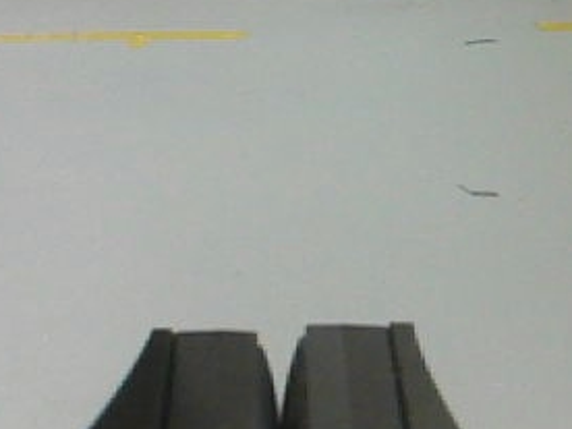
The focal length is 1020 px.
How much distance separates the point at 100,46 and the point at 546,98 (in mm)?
1010

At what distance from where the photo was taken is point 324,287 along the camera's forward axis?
5.119ft

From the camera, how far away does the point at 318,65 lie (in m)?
2.187

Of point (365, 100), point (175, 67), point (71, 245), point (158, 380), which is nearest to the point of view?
point (158, 380)

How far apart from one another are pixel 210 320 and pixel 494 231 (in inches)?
18.91

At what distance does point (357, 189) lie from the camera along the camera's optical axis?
5.815 ft

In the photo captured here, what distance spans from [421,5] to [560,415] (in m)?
1.317

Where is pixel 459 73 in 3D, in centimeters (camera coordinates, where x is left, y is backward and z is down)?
(-35.8, -210.5, -29.2)

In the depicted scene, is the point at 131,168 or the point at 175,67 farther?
the point at 175,67

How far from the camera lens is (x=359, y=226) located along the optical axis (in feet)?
5.523

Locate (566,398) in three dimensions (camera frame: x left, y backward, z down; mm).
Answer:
(-361, -1345, 236)

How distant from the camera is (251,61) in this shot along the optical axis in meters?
2.219

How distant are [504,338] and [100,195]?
763 mm

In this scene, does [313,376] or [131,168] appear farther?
[131,168]

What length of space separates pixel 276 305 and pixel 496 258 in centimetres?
34.9

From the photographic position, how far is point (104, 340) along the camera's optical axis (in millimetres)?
1494

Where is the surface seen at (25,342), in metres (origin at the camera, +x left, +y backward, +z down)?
(0.376, -1.501, 0.185)

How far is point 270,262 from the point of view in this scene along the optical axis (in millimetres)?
1619

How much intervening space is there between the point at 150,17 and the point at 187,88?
1.332 feet

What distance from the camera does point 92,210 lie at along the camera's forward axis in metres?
1.779

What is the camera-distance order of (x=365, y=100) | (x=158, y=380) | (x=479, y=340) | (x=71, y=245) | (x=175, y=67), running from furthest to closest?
(x=175, y=67) → (x=365, y=100) → (x=71, y=245) → (x=479, y=340) → (x=158, y=380)

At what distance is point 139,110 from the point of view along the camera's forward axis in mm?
2070

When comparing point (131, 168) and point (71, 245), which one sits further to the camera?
point (131, 168)
